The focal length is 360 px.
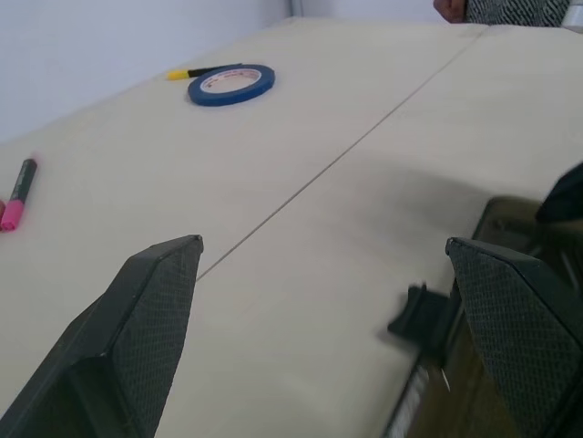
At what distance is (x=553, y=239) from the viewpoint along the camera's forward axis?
19.8cm

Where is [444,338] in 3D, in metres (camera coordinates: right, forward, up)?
(0.073, 0.171, -0.056)

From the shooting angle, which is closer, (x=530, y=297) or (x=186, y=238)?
(x=530, y=297)

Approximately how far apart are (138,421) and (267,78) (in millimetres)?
459

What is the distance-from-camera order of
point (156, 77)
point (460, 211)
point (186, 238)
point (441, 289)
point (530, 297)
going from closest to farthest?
point (530, 297), point (186, 238), point (441, 289), point (460, 211), point (156, 77)

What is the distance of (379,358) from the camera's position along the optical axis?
169 mm

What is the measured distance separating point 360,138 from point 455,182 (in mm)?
102

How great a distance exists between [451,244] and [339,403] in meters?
0.096

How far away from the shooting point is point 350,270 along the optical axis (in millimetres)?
213

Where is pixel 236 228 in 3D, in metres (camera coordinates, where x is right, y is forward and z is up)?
(-0.039, 0.260, -0.005)

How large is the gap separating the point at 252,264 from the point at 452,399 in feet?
0.432

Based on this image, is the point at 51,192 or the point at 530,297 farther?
the point at 51,192

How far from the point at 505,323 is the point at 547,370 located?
0.013 meters

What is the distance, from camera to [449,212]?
0.785 feet

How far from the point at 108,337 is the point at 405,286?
0.170 meters

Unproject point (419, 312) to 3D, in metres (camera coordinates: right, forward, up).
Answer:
(0.065, 0.182, -0.046)

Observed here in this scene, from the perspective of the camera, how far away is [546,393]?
0.063m

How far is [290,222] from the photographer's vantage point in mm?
256

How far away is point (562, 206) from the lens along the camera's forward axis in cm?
18.4

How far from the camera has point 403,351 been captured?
6.69 inches

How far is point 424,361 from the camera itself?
16.4 cm

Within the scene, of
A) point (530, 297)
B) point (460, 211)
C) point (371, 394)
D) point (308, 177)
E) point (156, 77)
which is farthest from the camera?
point (156, 77)

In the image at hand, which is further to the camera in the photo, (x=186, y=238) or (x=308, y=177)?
(x=308, y=177)
